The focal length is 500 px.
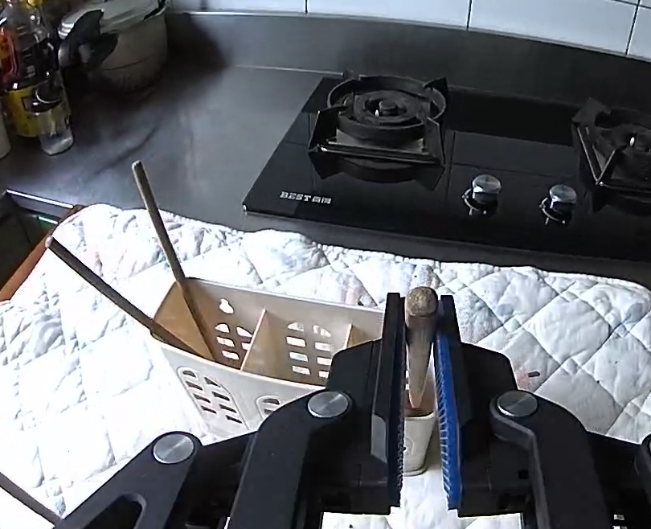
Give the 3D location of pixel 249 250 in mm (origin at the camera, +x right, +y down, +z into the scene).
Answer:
(-88, -15, 572)

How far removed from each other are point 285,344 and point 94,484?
225 millimetres

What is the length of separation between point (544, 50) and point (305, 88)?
0.472 m

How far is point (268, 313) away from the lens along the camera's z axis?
1.156ft

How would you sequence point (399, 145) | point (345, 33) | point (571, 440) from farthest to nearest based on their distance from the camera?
1. point (345, 33)
2. point (399, 145)
3. point (571, 440)

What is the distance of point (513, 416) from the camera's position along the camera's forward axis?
0.251ft

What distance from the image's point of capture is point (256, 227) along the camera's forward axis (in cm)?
63.9

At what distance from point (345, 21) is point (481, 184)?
48.0 centimetres

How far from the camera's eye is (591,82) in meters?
0.822

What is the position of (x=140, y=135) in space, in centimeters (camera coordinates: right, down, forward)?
(-33.5, -21.4, 81.6)

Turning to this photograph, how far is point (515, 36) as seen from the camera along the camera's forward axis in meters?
0.810

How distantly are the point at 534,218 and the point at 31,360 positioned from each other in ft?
2.123

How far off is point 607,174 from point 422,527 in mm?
574

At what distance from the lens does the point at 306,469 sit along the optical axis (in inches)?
2.90

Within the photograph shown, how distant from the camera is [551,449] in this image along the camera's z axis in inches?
2.70

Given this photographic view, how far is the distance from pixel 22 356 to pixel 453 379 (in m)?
0.531

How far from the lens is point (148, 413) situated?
0.428 meters

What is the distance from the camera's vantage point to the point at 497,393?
0.086 m

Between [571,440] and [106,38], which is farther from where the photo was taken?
[106,38]

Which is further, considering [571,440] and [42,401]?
[42,401]

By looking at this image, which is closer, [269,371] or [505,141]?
[269,371]

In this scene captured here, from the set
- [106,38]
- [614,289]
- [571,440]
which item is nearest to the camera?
[571,440]

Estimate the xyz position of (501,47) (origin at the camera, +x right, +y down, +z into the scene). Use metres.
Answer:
(0.329, -0.411, 0.835)
